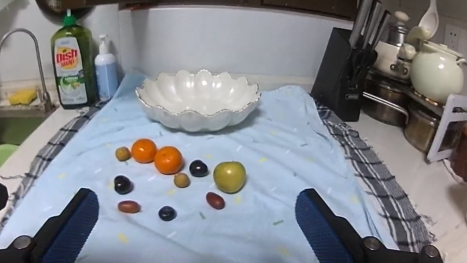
Question: Depth of the knife block from the viewer? Answer in a sentence.
Answer: The camera is 576 mm from the knife block.

Question: Depth of the small wrinkled black fruit at [123, 185] from the viewer? Answer in a sentence.
Answer: The camera is 343 mm from the small wrinkled black fruit at [123, 185].

Question: Depth of the small dark round fruit at [198, 169] from the viewer? Answer in a sentence.
Answer: The camera is 383 mm from the small dark round fruit at [198, 169].

Question: Depth of the green apple from the viewer? Answer in a sentence.
Answer: The camera is 340 mm from the green apple.

Question: gripper aperture needed for the green apple? Tell me briefly.
Answer: Approximately 47 mm.

